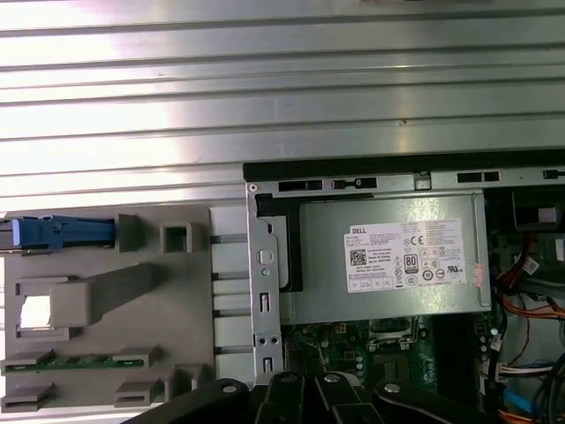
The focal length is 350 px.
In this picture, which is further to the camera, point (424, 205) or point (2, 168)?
point (2, 168)

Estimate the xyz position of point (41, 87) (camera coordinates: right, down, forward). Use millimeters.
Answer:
(-265, -141, 378)

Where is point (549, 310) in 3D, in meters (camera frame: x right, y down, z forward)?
(0.267, 0.094, 0.345)

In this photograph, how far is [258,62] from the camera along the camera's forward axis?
38.4 cm

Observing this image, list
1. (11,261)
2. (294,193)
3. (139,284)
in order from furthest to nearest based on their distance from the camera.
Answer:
(11,261) → (139,284) → (294,193)

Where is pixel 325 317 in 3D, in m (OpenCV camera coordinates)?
(0.027, 0.064, 0.220)

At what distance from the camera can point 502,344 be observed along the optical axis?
13.98 inches

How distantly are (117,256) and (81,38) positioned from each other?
0.243m

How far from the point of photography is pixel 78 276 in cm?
36.4

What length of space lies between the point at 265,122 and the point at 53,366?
32.8cm

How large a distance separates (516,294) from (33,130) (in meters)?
0.533

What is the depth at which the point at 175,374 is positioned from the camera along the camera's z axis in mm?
342

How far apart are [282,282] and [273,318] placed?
0.071 ft

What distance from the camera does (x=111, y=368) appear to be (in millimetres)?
349

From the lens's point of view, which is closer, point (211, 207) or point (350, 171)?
point (350, 171)

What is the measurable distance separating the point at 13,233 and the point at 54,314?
5.9 cm

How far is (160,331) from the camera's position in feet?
1.201

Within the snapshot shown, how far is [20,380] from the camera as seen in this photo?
1.176ft

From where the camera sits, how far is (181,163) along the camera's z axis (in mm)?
379

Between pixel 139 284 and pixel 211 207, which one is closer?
pixel 139 284

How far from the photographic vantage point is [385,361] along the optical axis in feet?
1.173

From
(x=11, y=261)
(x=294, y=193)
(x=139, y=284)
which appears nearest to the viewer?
(x=294, y=193)

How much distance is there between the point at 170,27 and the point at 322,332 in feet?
1.205
